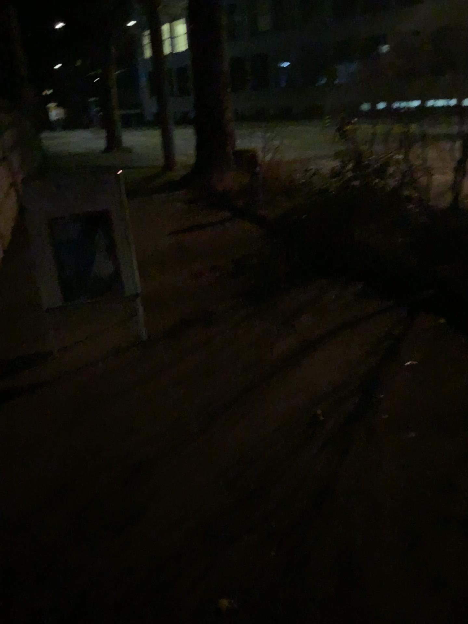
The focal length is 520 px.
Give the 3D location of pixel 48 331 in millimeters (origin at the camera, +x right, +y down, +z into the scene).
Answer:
(-1411, 202, 3951)

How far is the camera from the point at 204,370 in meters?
3.16

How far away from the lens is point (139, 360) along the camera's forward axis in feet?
11.1

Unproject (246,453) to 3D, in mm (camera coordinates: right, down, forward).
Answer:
(60, 674, 2344)

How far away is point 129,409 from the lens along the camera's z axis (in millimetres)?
2789

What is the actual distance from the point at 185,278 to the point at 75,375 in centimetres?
196

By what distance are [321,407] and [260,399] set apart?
33 centimetres

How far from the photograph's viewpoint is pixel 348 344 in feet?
11.1

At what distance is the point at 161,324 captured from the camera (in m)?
3.97

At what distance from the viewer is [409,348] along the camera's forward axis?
3.24m

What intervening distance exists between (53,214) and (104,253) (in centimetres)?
41

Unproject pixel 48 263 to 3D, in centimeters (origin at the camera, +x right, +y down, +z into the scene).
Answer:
(-122, -28, 342)

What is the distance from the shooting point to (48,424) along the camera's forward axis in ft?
8.88

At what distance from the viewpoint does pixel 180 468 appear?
227cm

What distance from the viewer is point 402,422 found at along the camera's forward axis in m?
2.47
